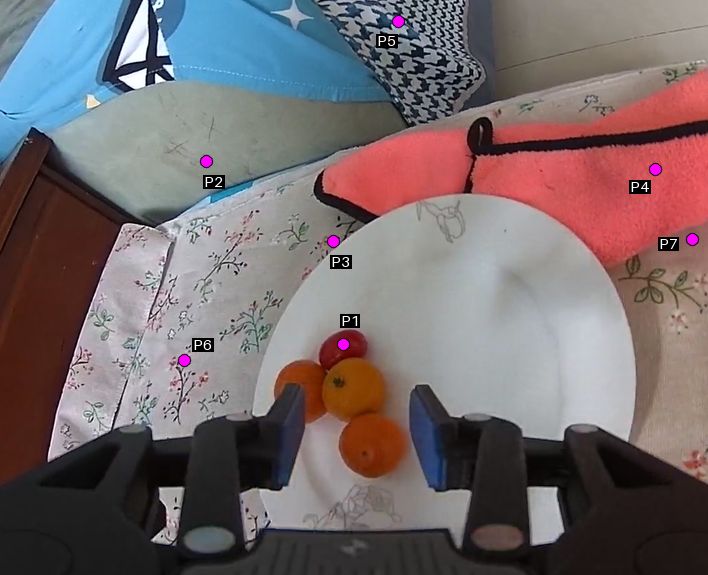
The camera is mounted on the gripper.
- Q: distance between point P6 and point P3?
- about 5.9 inches
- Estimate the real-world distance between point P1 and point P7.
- about 7.1 inches
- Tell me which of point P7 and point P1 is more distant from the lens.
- point P1
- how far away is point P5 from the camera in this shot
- about 14.8 inches
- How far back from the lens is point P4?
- about 6.5 inches
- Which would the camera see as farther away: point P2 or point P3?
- point P2
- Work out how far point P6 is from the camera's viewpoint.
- about 14.2 inches
